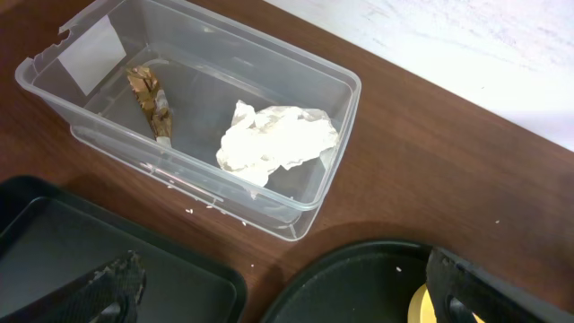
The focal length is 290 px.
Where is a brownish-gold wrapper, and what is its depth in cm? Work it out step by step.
Pixel: (150, 94)
Edges: (143, 110), (166, 99)
Size in pixels = √((166 − 143)² + (110 − 99)²) = 25 px
Real size ≈ 3.4 cm
Depth = focal length × real size ÷ size in pixels = 290 × 3.4 ÷ 25 = 39.4 cm
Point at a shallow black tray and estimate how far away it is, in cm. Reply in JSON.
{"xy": [63, 236], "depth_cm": 30.8}
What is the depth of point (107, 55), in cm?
36.7
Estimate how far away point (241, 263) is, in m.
0.332
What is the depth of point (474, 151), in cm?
46.9
